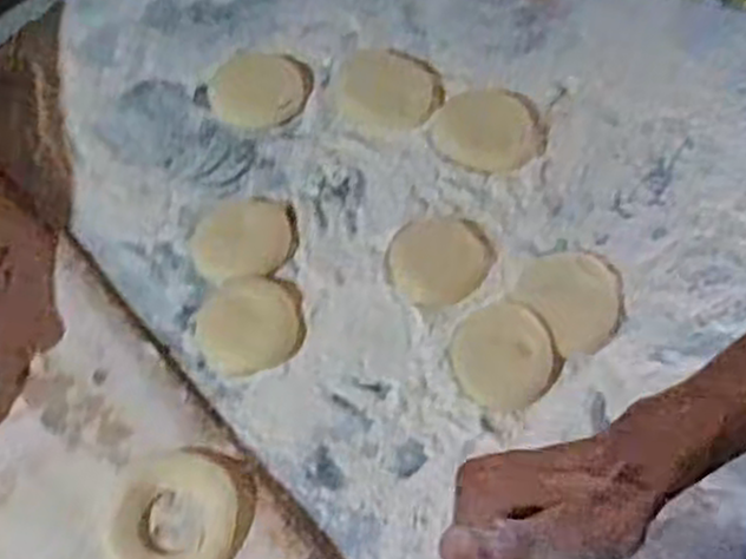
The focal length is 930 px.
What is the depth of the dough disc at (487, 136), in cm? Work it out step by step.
Edge pixels: (429, 131), (543, 131)
True size ~ 7.7 cm
Size in pixels = 543 - 429 = 114 px
Depth = focal length * true size / size in pixels = 930 * 7.7 / 114 = 62.8 cm
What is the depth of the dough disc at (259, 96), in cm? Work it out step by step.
Edge pixels: (206, 89), (311, 89)
True size ~ 7.4 cm
Size in pixels = 311 - 206 = 105 px
Depth = focal length * true size / size in pixels = 930 * 7.4 / 105 = 65.5 cm
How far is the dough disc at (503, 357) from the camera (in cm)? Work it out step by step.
Edge pixels: (473, 311), (533, 403)
True size ~ 6.9 cm
Size in pixels = sqrt((533 - 473)**2 + (403 - 311)**2) = 110 px
Depth = focal length * true size / size in pixels = 930 * 6.9 / 110 = 58.3 cm
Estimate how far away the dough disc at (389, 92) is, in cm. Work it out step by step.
Edge pixels: (335, 90), (443, 90)
True size ~ 7.6 cm
Size in pixels = 443 - 335 = 108 px
Depth = focal length * true size / size in pixels = 930 * 7.6 / 108 = 65.4 cm
